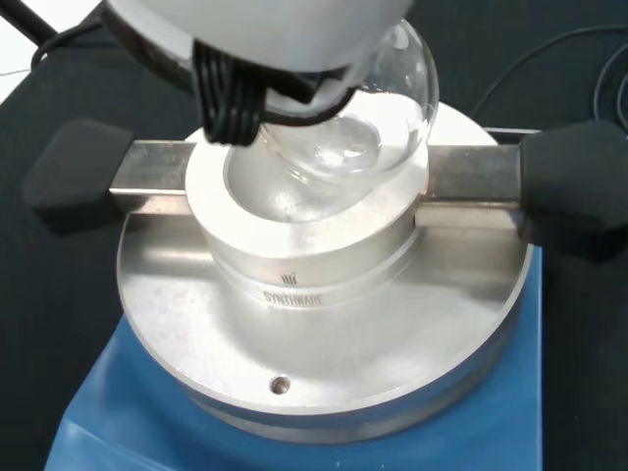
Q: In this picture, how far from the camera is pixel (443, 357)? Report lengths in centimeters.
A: 17.3cm.
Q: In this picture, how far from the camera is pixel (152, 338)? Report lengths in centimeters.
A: 19.0cm.
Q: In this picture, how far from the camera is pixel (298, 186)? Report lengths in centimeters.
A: 18.9cm.
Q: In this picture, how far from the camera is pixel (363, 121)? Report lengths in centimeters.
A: 17.0cm.
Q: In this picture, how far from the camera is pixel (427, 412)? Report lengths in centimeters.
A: 18.8cm.
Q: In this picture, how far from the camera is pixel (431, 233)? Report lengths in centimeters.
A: 19.7cm.
